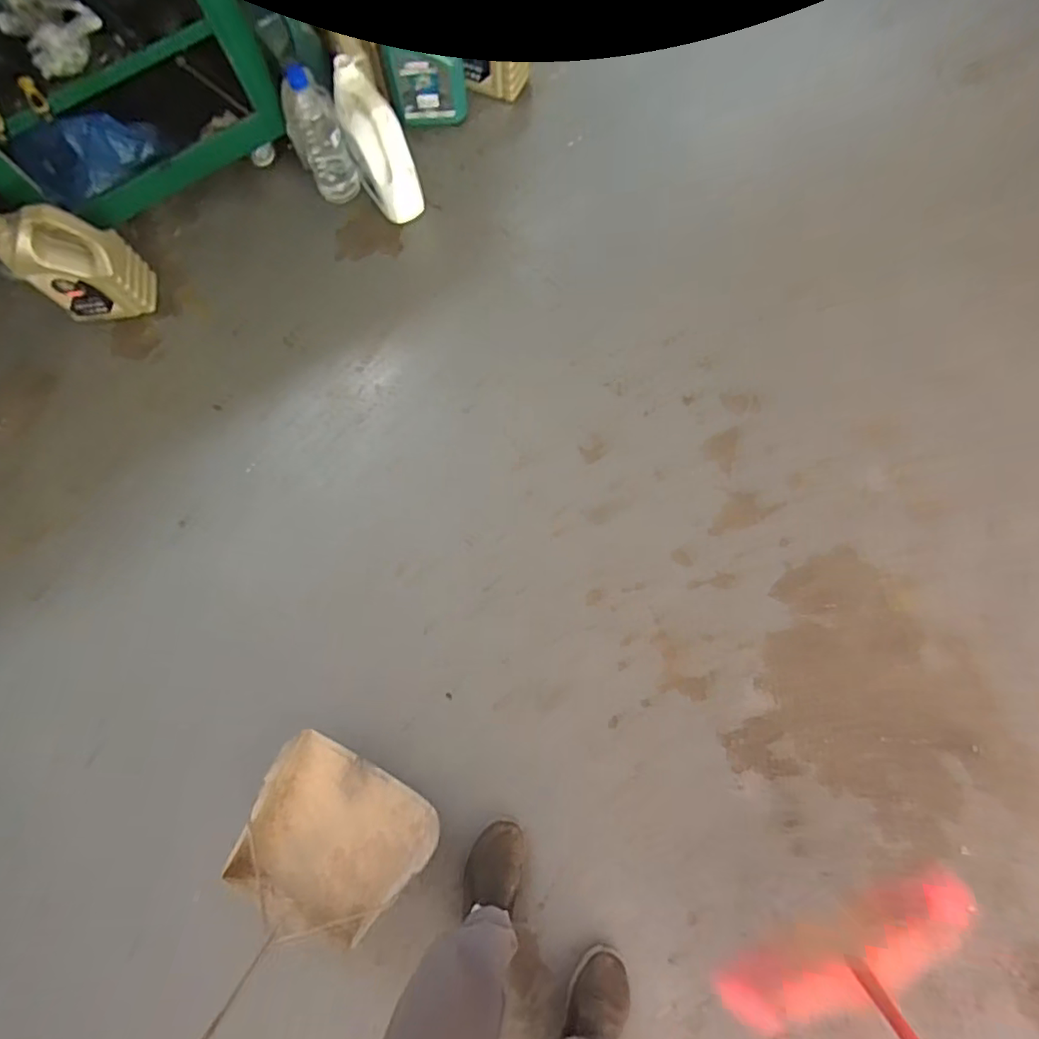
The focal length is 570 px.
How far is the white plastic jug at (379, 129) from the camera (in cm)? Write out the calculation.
Edges: (341, 54), (410, 223)
Physical span ≈ 42.8 cm
Span in the image = sqrt((410 - 341)^2 + (223 - 54)^2) = 183 px
Distance = focal length * physical span / span in the image = 570 * 42.8 / 183 = 133.3 cm
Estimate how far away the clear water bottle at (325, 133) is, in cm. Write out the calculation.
Edges: (289, 63), (342, 204)
Physical span ≈ 35.3 cm
Span in the image = sqrt((342 - 289)^2 + (204 - 63)^2) = 151 px
Distance = focal length * physical span / span in the image = 570 * 35.3 / 151 = 133.3 cm
